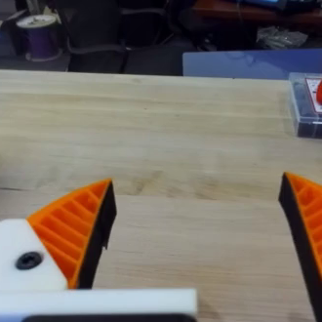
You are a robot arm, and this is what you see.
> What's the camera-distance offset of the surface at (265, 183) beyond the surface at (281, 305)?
11.8 cm
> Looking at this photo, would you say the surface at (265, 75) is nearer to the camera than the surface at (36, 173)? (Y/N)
N
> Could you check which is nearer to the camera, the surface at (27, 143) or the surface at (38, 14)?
the surface at (27, 143)
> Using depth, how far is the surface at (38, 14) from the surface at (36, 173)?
317.7 cm
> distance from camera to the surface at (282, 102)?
55.9 cm
